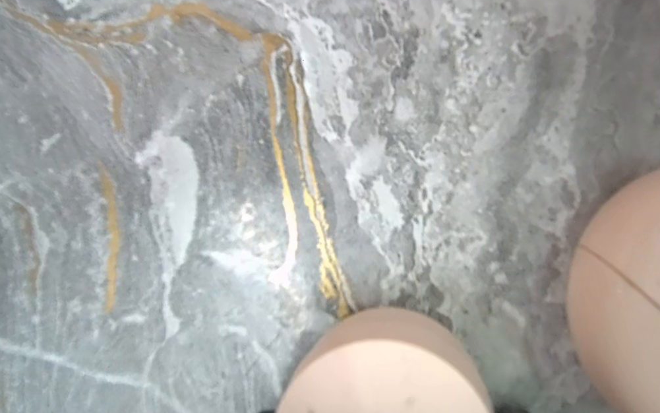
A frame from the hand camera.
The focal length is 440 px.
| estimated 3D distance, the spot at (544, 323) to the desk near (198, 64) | 9.1 cm |
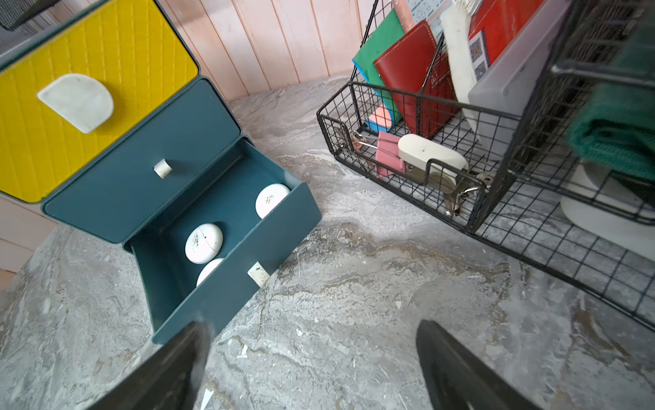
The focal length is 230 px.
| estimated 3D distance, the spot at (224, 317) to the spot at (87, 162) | 18.6 cm |
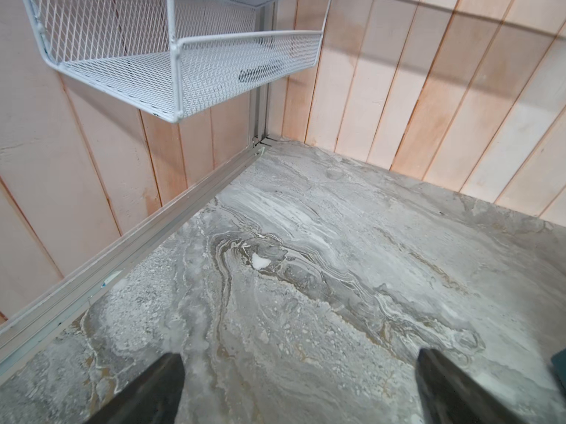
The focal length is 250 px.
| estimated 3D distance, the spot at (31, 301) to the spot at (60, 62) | 19.9 cm |
